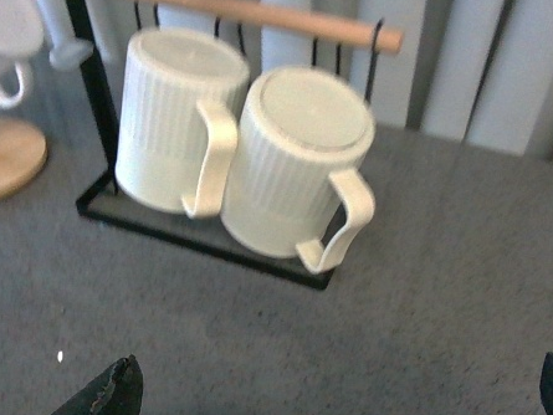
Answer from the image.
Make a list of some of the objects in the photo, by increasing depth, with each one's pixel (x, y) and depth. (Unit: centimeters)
- white mug: [305, 136], 27.2 cm
- white mug: [183, 98], 29.2 cm

